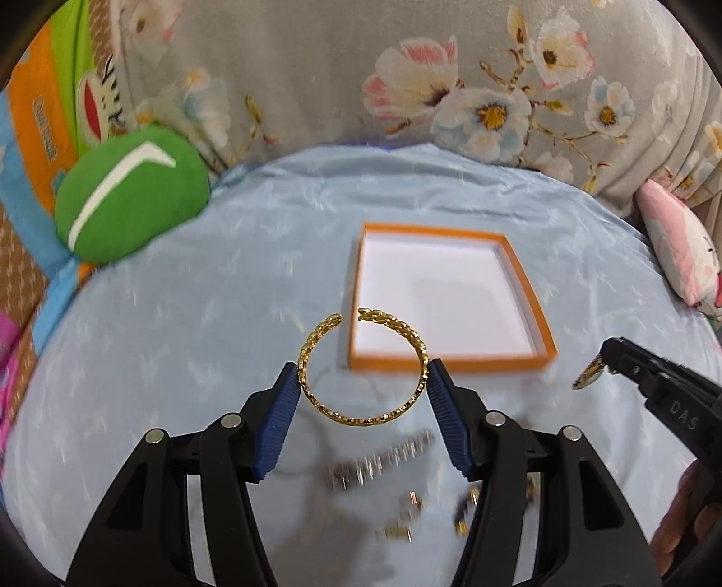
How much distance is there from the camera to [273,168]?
50.4 centimetres

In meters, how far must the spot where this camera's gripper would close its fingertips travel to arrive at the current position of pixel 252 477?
0.080

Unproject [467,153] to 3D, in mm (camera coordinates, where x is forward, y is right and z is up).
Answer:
(512, 229, 300)

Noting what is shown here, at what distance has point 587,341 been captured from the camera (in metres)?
0.256

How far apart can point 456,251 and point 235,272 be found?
0.308 metres

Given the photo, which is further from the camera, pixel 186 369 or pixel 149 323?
pixel 149 323

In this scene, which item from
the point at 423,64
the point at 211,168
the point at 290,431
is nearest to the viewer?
the point at 290,431

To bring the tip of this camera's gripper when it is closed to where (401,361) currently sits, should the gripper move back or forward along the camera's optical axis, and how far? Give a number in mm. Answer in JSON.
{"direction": "forward", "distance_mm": 99}

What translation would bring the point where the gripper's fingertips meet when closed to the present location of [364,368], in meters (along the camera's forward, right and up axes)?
(0.112, 0.003, -0.033)

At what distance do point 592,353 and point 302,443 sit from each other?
33.3 cm

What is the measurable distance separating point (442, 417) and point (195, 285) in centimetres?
35.1

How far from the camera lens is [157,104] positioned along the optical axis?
37.9 centimetres

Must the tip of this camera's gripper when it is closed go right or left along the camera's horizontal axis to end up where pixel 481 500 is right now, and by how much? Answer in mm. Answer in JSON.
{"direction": "right", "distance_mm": 27}

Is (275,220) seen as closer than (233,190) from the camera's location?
Yes

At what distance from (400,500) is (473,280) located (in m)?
0.268

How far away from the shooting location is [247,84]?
1.258 ft

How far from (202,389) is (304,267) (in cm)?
19.8

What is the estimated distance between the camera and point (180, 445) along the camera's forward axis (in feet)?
0.201

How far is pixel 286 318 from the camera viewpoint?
29.3 centimetres

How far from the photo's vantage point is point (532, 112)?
40.1 cm

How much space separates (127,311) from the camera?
0.945ft

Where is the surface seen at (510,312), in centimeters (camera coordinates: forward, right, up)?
(29.8, 17.9, -2.4)

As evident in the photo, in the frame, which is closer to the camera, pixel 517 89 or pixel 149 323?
pixel 149 323

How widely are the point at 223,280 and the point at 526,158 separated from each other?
66.4cm

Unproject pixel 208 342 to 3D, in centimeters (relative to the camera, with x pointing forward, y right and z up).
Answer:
(26.4, -16.5, -5.4)

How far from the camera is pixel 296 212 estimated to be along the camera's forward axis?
44.9 cm

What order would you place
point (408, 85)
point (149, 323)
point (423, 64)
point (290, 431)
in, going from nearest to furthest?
1. point (290, 431)
2. point (149, 323)
3. point (423, 64)
4. point (408, 85)
